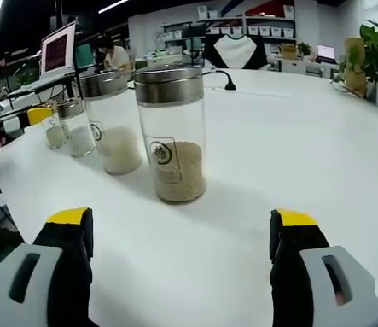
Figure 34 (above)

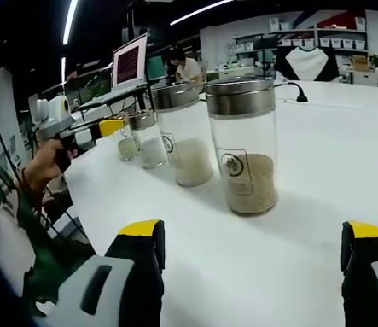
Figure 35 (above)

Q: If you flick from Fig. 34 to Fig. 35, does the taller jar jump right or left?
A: right
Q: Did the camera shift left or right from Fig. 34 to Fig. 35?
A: left
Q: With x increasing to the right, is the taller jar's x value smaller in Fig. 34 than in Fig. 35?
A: yes
